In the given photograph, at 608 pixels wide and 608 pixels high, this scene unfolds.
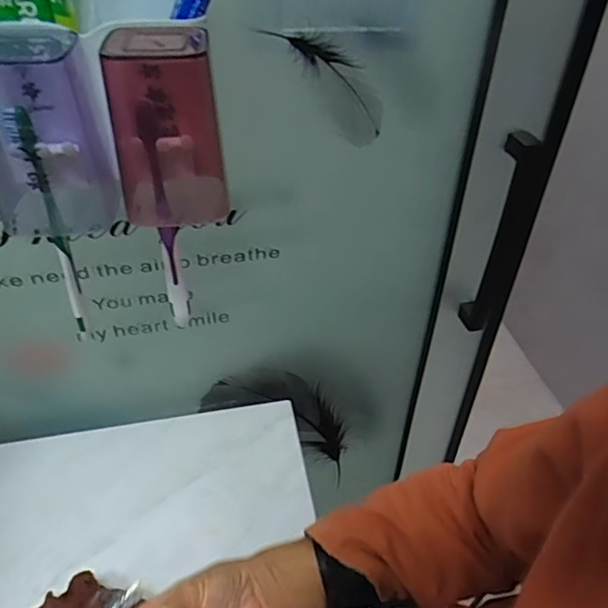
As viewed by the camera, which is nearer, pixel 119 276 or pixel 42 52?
pixel 42 52

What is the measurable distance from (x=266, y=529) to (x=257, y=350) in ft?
0.764

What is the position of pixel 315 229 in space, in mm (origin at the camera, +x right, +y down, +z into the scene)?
(13, -83, 582)

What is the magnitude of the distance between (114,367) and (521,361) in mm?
1503

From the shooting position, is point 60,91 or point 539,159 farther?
point 539,159

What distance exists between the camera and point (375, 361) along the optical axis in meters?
0.743

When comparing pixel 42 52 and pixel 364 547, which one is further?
pixel 364 547

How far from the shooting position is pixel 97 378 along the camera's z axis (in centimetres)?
61.4

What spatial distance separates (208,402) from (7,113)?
424 millimetres

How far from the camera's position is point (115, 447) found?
606mm

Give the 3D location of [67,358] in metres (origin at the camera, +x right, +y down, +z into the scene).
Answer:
(-0.260, 0.060, 0.573)

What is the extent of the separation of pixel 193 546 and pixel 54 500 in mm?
165

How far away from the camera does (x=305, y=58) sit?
1.361 feet

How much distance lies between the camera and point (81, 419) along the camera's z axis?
25.19 inches

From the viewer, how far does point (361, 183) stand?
52.6 cm

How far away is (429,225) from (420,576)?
370mm

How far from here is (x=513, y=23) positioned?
48.4 centimetres

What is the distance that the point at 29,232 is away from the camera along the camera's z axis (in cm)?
45.9

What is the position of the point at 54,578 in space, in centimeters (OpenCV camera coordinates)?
(-24.0, 26.4, 50.1)

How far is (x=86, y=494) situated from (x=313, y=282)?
1.147ft

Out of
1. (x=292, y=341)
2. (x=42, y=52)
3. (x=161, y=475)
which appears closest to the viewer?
(x=42, y=52)

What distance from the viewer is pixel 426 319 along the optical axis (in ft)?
2.357

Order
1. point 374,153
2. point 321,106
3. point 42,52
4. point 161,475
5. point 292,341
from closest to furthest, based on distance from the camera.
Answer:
point 42,52, point 321,106, point 374,153, point 161,475, point 292,341
